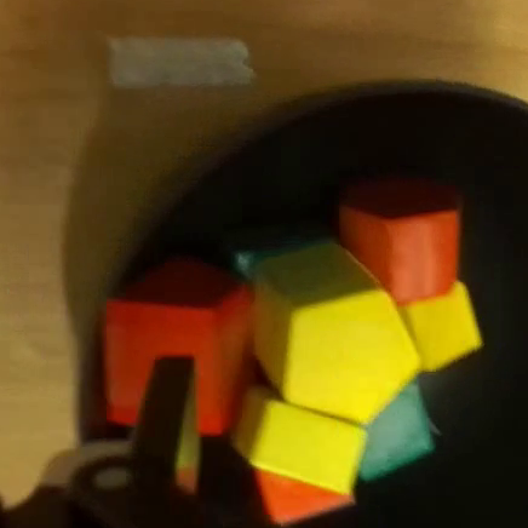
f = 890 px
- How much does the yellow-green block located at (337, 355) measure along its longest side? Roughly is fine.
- 0.05 m
